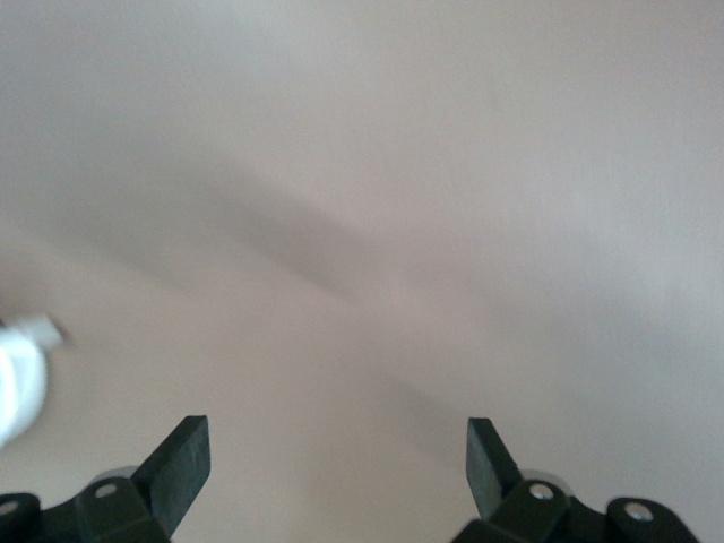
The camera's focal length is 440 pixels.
> The point at (x=302, y=492) — depth? I need it in cm. Digits only.
30.8
> In this picture, how far from the camera is the point at (x=632, y=354)? I need it in cm. Digits only.
26.0
> I need the actual distance from the point at (x=200, y=395) to the point at (x=302, y=492), not the on-screen one. I need it in cm. Digits only.
10.0
> Identify the one closer to the camera: the point at (x=427, y=238) or the point at (x=200, y=395).
point at (x=427, y=238)
> Between the point at (x=460, y=525) and the point at (x=427, y=238), what's the distance? I need it in cm. Digits only.
20.8
> dist the point at (x=401, y=338) to the point at (x=632, y=354)? I need it in cm. Digits only.
13.9
